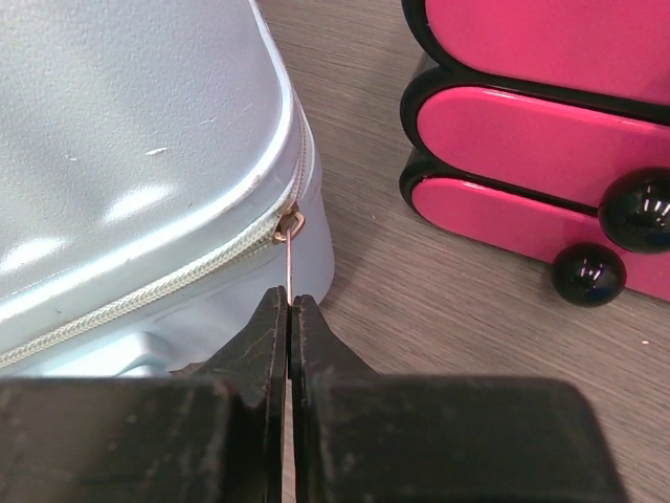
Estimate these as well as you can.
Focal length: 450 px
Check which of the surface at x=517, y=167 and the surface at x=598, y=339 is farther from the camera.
The surface at x=598, y=339
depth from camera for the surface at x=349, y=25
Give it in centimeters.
35.8 cm
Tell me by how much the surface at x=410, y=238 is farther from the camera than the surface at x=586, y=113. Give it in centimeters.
11.6 cm
